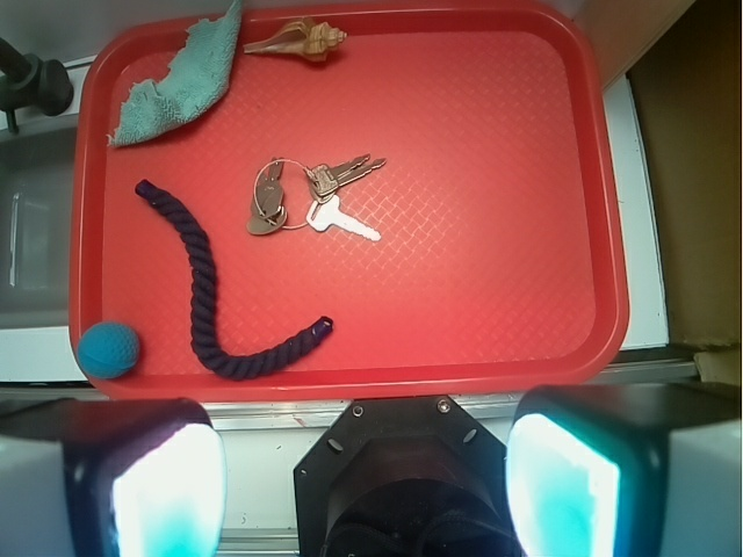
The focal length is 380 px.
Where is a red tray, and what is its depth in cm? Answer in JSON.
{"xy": [511, 139], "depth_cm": 28.3}
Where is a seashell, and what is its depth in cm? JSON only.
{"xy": [300, 42], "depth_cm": 27.9}
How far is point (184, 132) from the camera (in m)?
0.287
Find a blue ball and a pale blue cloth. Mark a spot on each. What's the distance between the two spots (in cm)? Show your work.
Blue ball: at (109, 348), depth ≈ 25.4 cm
Pale blue cloth: at (174, 81), depth ≈ 27.1 cm
Difference in the image plane ≈ 19.6 cm
Depth difference = 27.1 - 25.4 = 1.7 cm
Total distance = √(difference in the image plane² + depth difference²) = √(19.6² + 1.7²) = 19.7 cm
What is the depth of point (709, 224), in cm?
23.9
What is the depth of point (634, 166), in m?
0.287
